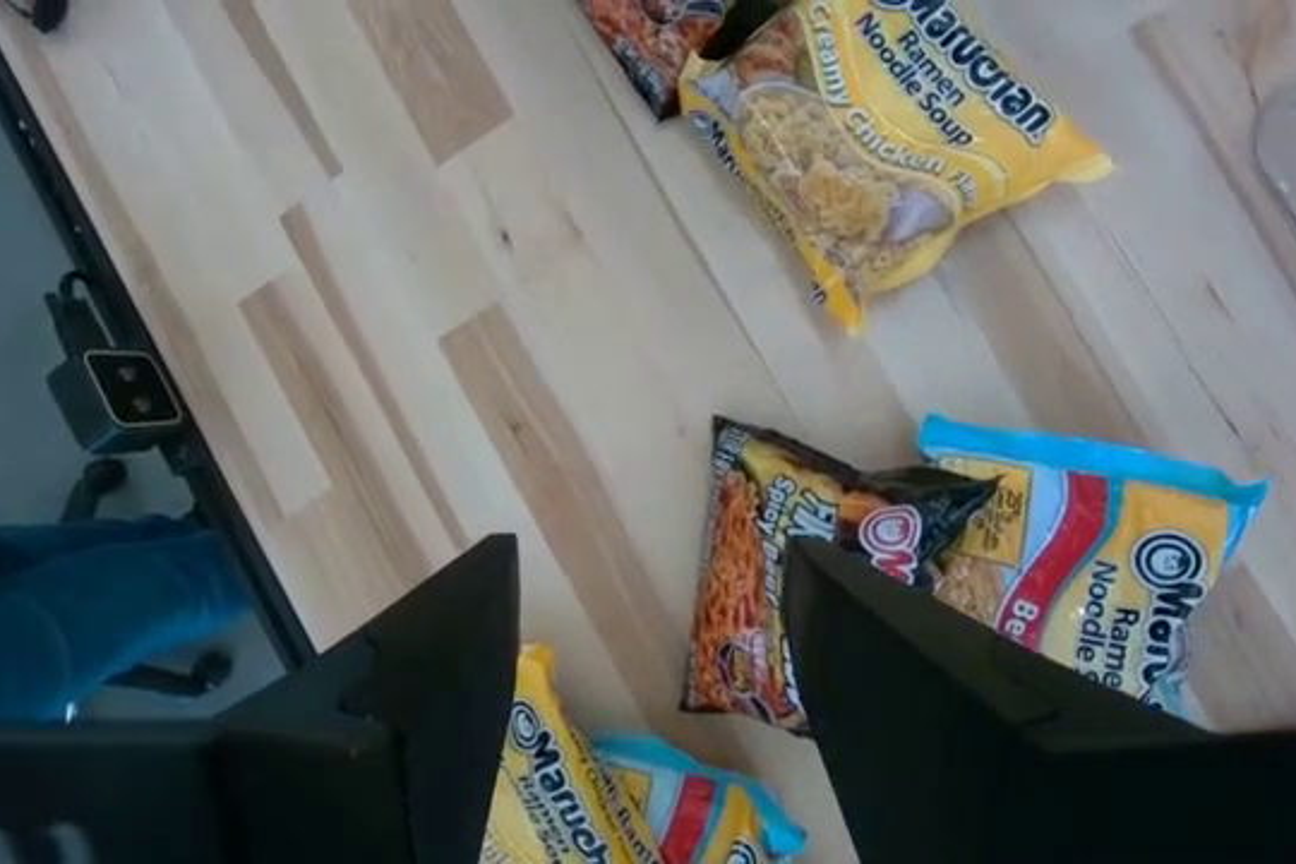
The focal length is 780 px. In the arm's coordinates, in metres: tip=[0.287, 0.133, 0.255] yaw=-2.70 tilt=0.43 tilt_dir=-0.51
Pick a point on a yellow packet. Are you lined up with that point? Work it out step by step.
Yellow packet: at (886, 133)
Going straight down, the gripper lands at: (747, 476)
Gap right in the picture: about 0.055 m
Gap up in the picture: about 0.141 m
Picture right, in the arm's axes = (cos(yaw), sin(yaw)) = (cos(-2.70), sin(-2.70)) = (-0.904, -0.427)
Picture up, in the arm's axes = (-sin(yaw), cos(yaw)) = (0.427, -0.904)
Move = gap right * picture right + gap up * picture up = 0.055 * (-0.904, -0.427) + 0.141 * (0.427, -0.904) = (0.010, -0.151) m
Target = tip + move = (0.287, 0.133) + (0.010, -0.151) = (0.297, -0.018) m
Distance to move = sqrt(0.010^2 + (-0.151)^2) = 0.151 m
Lined up (within 0.02 m)? 0.151 >= 0.02, so no
